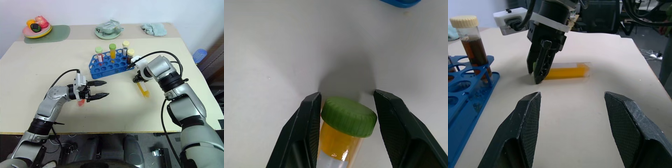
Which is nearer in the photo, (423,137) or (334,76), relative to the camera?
(423,137)

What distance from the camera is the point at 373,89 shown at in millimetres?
102

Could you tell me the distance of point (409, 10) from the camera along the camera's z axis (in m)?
0.092

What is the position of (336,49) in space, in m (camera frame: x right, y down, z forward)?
(0.001, -0.025, 0.098)

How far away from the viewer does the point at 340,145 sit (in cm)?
8.6

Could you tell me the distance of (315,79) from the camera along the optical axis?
0.332 feet

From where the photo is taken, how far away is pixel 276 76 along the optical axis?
10.1 centimetres

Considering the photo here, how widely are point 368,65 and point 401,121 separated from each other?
0.048m

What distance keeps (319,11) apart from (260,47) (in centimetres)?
4.9

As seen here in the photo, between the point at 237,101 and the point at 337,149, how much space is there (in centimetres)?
8.4

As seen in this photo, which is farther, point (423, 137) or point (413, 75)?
point (413, 75)

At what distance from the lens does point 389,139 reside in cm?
7.5

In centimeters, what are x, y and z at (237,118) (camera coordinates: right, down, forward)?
(-7.8, 2.7, 10.8)

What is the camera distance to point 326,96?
0.337ft

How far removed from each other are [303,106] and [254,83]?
2.11 inches

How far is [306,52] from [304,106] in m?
0.043

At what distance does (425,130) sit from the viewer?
62 mm

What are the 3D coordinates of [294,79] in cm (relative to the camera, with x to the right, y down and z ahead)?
(-3.0, -0.3, 10.2)

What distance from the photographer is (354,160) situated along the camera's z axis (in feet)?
0.313

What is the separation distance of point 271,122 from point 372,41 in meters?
0.098

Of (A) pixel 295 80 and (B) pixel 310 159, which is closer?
(B) pixel 310 159
